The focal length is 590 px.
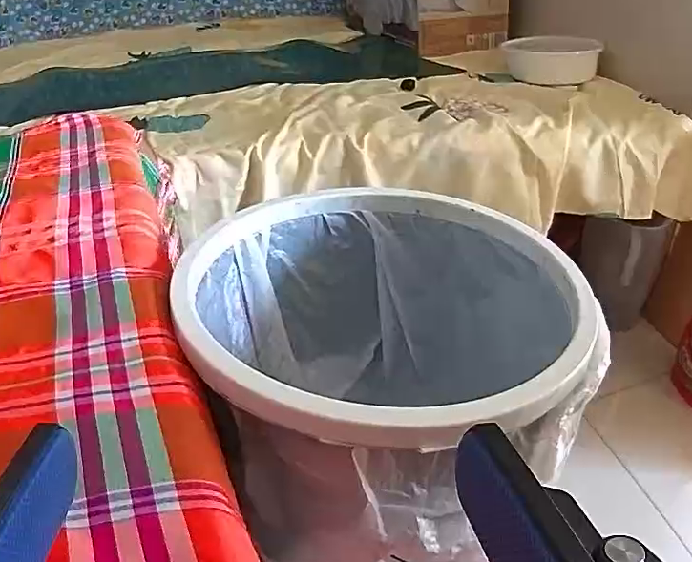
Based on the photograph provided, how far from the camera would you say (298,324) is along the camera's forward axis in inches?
17.55

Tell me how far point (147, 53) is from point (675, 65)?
3.930 feet

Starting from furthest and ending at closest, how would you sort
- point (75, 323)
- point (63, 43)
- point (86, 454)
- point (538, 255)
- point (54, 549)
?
point (63, 43) > point (538, 255) > point (75, 323) > point (86, 454) > point (54, 549)

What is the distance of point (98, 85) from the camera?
3.412 feet

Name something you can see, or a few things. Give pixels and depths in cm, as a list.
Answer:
- white-rimmed bin (387, 309): 45.6 cm
- bed (458, 118): 85.6 cm

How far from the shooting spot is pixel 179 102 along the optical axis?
927 mm

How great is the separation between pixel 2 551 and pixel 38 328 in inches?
9.22

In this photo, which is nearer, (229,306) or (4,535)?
(4,535)

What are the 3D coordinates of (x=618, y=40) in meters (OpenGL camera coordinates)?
(0.611, 0.515, -1.113)

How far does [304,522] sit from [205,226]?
0.526 metres

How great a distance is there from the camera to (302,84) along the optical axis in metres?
1.075

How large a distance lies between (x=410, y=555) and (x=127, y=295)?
0.201 metres

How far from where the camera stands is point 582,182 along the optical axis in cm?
87.2

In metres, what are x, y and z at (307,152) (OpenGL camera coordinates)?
(-0.048, 0.167, -0.752)

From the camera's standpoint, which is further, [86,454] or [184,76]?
[184,76]

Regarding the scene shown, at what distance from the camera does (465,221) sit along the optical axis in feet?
1.365

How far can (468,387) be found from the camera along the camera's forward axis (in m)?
0.409

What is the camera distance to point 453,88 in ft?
3.382
